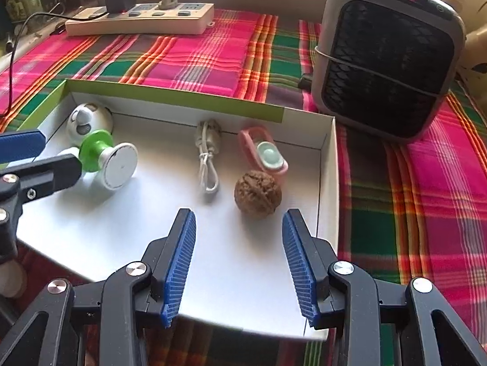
If this picture were rotated 180 degrees, would the walnut at (256, 191) end up to the right or left of the grey heater at (389, 47)? Return JSON.
=> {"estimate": "right"}
To pan the camera from the grey heater at (389, 47) toward the walnut at (256, 191), which way should it turn, left or right? Return JSON.
=> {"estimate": "left"}
If you convert top-origin pixel y to y-up coordinates using y' = height - y, which has the larger y', the walnut at (256, 191) or the grey heater at (389, 47)? Return JSON.
=> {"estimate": "the grey heater"}
